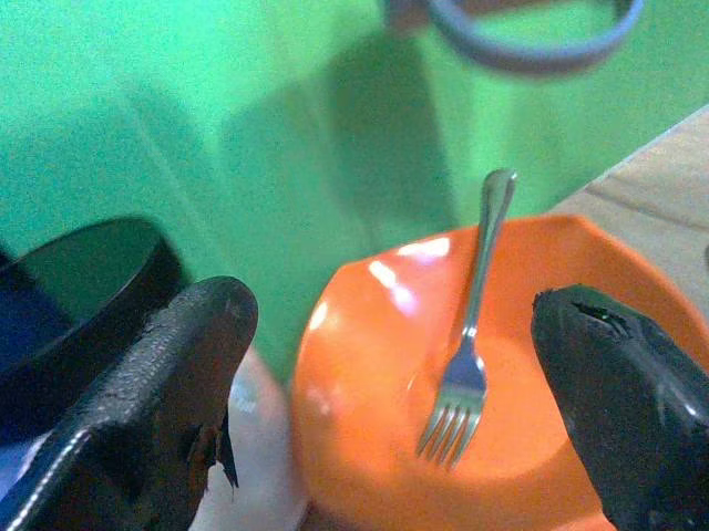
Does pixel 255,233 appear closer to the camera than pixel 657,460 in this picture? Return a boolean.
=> false
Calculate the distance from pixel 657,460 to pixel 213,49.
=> 0.240 meters
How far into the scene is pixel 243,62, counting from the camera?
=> 0.234 meters
